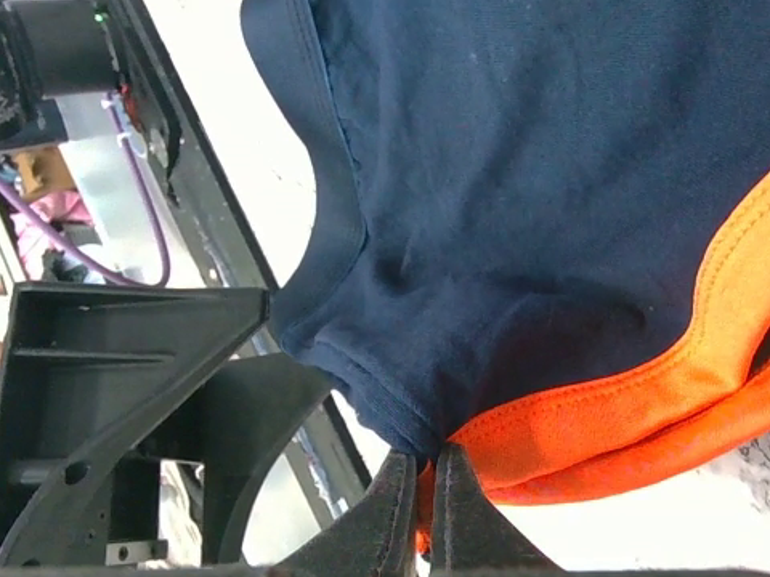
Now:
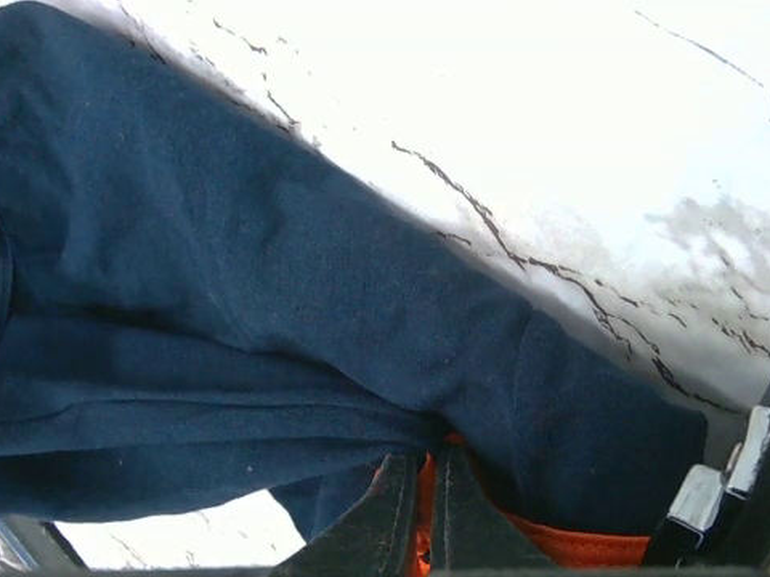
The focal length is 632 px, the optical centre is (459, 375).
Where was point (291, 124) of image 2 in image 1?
out of view
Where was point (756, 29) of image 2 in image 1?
out of view
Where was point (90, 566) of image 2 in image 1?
[359, 447]
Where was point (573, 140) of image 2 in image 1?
out of view
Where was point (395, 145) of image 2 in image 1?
out of view
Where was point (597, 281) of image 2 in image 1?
out of view
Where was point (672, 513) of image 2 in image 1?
out of view
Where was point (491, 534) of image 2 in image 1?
on the gripper
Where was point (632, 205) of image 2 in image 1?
out of view
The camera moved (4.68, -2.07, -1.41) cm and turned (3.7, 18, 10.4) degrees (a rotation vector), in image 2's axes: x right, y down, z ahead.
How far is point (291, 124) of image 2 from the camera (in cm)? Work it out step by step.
In image 1: out of view, so can't triangulate
Depth ≈ 14.1 cm
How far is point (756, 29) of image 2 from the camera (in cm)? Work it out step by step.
In image 1: out of view, so can't triangulate
Depth ≈ 8.9 cm
